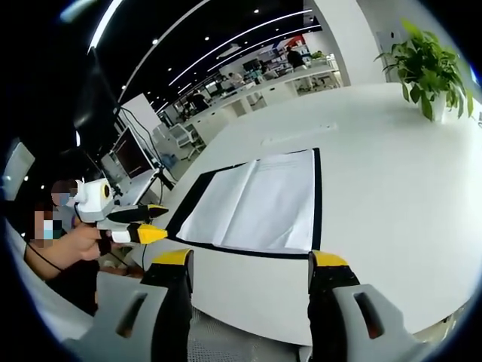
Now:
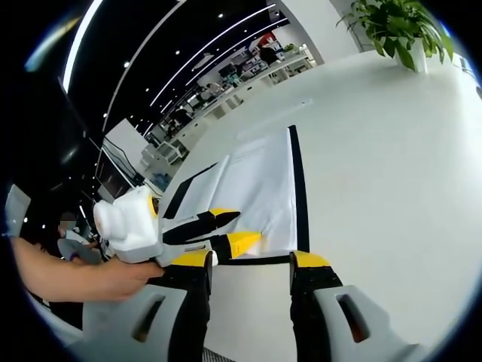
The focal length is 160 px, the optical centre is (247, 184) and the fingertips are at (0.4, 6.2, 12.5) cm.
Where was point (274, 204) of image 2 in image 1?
[297, 214]
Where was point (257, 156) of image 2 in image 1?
[284, 170]
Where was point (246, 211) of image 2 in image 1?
[272, 215]
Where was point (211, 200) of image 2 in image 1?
[239, 199]
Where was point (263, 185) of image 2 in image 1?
[288, 197]
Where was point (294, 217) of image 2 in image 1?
[311, 225]
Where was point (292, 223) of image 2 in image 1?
[310, 230]
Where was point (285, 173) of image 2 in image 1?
[307, 191]
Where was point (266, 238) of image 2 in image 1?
[287, 238]
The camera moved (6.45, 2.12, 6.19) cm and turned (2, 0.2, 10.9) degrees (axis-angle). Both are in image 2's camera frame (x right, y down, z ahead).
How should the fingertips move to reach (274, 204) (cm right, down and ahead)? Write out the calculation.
Same point in image 1: (297, 214)
Lens distortion: too large to triangulate
Estimated depth ≈ 22.6 cm
Right of the camera = (x − centre x) × depth ÷ focal length = (274 − 247) × 22.6 ÷ 160 = 3.8 cm
Down from the camera = (y − centre y) × depth ÷ focal length = (204 − 184) × 22.6 ÷ 160 = 2.8 cm
Offset = (right, down, depth) − fingertips = (3.8, 2.8, 22.6) − (0.4, 6.2, 12.5) = (3.4, -3.4, 10.1) cm
Between the fingers? no
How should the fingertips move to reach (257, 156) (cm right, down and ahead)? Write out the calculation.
Same point in image 1: (284, 170)
Lens distortion: small
Without the rotation = (284, 170) rotated by (-2, -0.2, -10.9) degrees = (281, 169)
Disparity in x = 281 − 257 = 24 px
Pixels from centre = 281 − 247 = 34 px
Depth = (focal length × move right − pixels from centre × move ahead) ÷ disparity = (160 × 6.45 − 34 × 6.19) ÷ 24 = (1032 − 210.46) ÷ 24 = 821.54 ÷ 24 = 34.2 cm
Right of the camera = (x − centre x) × depth ÷ focal length = (257 − 247) × 34.2 ÷ 160 = 2.1 cm
Down from the camera = (y − centre y) × depth ÷ focal length = (156 − 184) × 34.2 ÷ 160 = -6.0 cm
Offset = (right, down, depth) − fingertips = (2.1, -6.0, 34.2) − (0.4, 6.2, 12.5) = (1.7, -12.2, 21.7) cm
Between the fingers? no
